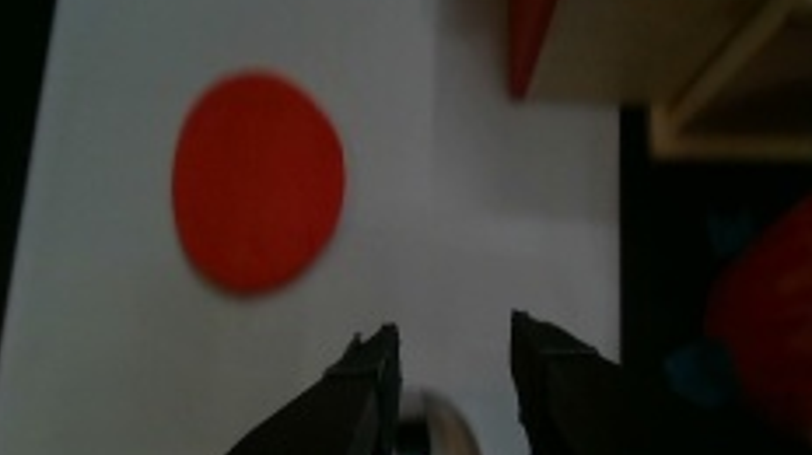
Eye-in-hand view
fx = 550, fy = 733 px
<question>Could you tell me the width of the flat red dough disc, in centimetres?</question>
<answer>8.0 centimeters</answer>
